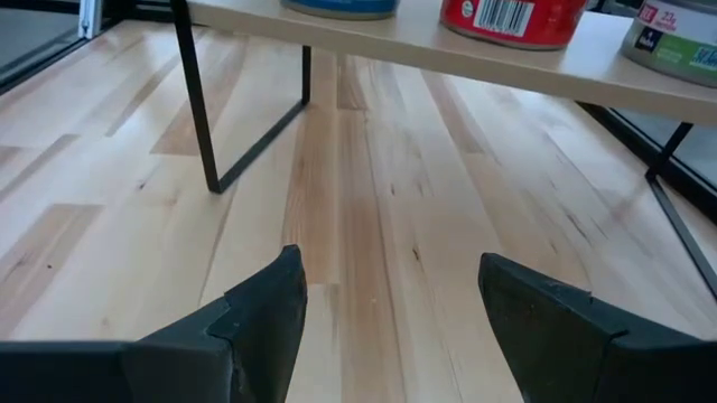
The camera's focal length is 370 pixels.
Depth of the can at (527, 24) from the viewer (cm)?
19.8
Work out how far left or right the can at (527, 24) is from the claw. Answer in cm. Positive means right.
+7.8
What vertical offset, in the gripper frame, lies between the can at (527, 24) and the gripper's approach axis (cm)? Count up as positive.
+7.9
